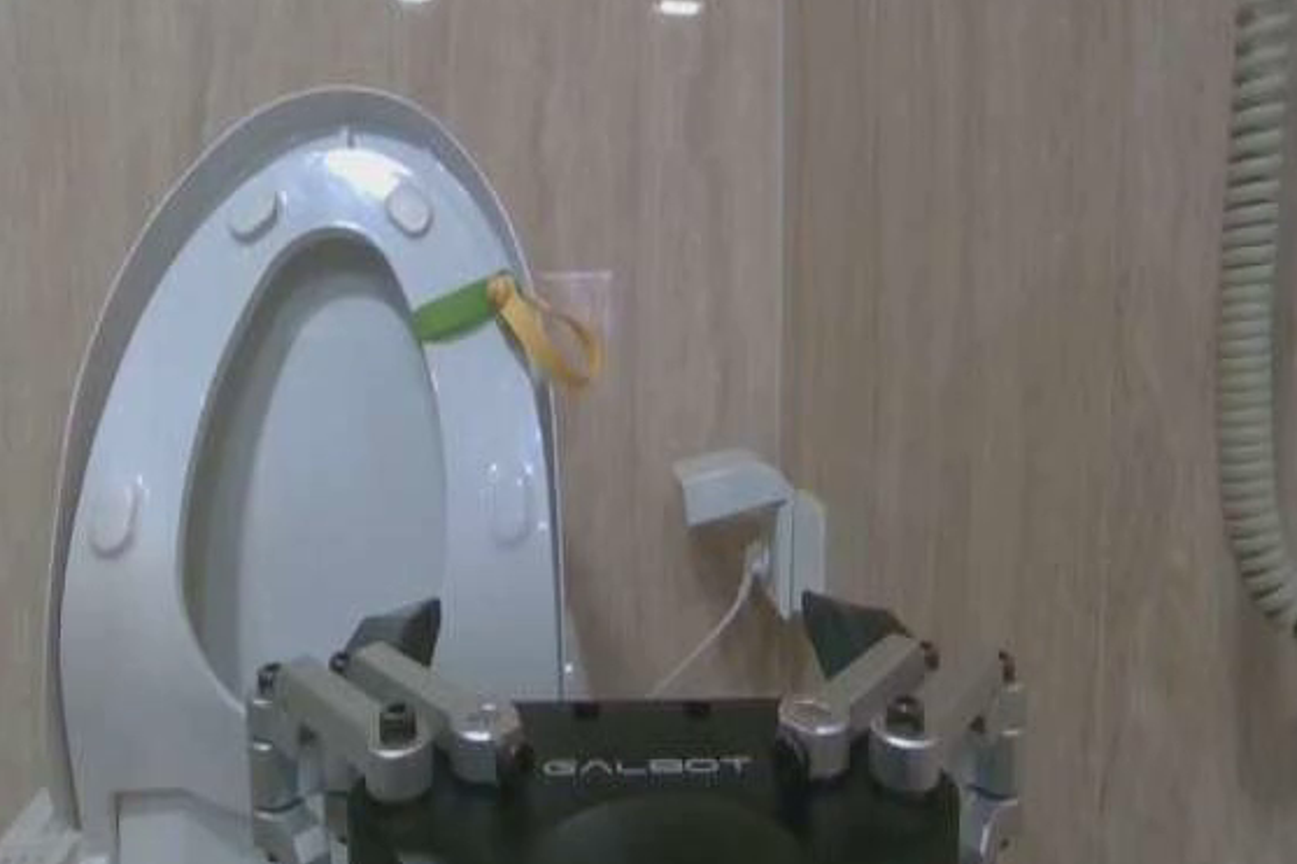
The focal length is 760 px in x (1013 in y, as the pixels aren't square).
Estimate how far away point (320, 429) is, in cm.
63.8
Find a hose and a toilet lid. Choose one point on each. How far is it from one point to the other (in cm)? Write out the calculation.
Hose: at (1291, 597), depth ≈ 29.4 cm
Toilet lid: at (287, 471), depth ≈ 63.3 cm
Gap across the image ≈ 53.4 cm
Depth gap = 63.3 - 29.4 = 33.9 cm
Distance = sqrt(gap across the image^2 + depth gap^2) = sqrt(53.4^2 + 33.9^2) = 63.3 cm
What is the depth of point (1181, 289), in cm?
37.8
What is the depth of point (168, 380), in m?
0.586
